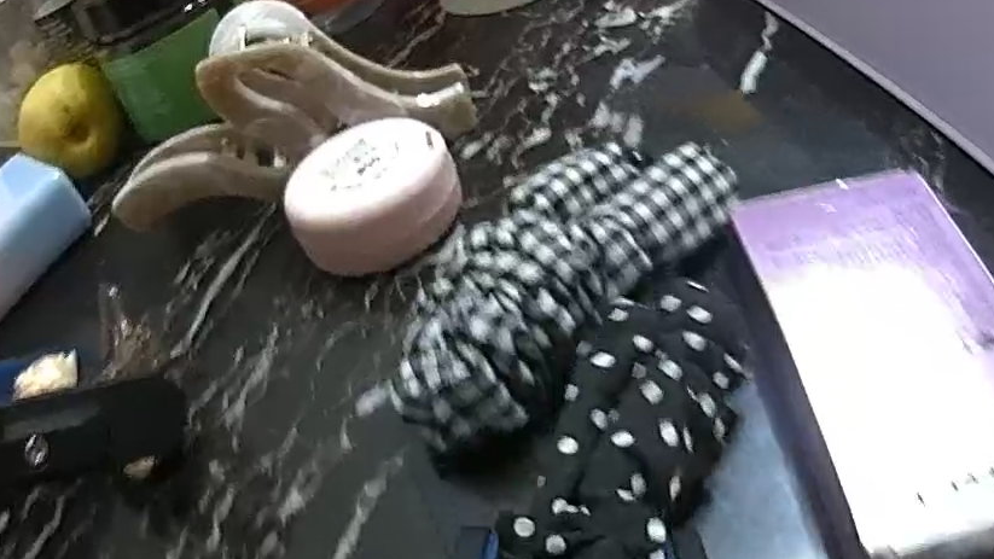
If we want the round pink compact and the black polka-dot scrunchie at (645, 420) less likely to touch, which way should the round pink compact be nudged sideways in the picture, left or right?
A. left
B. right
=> A. left
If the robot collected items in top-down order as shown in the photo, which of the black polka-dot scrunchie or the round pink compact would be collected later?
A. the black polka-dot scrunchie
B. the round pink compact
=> A. the black polka-dot scrunchie
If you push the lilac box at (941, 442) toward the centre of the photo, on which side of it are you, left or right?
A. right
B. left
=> A. right
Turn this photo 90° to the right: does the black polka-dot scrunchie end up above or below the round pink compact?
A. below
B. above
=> A. below
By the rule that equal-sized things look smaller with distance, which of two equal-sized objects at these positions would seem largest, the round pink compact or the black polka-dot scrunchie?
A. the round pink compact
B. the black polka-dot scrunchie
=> B. the black polka-dot scrunchie
